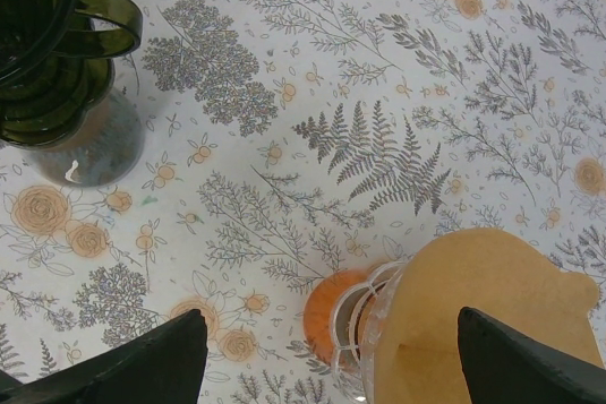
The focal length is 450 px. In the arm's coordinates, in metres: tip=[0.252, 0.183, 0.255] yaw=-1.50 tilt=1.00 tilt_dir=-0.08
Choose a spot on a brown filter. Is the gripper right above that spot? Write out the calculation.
Brown filter: at (485, 269)
Where the gripper would land: (270, 316)
Error right in the image ~ 0.075 m
Error up in the image ~ 0.021 m
Image right, in the arm's axes = (cos(yaw), sin(yaw)) = (cos(-1.50), sin(-1.50)) = (0.071, -0.997)
Image up, in the arm's axes = (-sin(yaw), cos(yaw)) = (0.997, 0.071)
Move = error right * image right + error up * image up = 0.075 * (0.071, -0.997) + 0.021 * (0.997, 0.071) = (0.026, -0.073) m
New position = tip + move = (0.252, 0.183) + (0.026, -0.073) = (0.278, 0.110) m
Distance to move = sqrt(0.026**2 + (-0.073)**2) = 0.077 m
Lined up (within 0.02 m)? 0.077 >= 0.02, so no
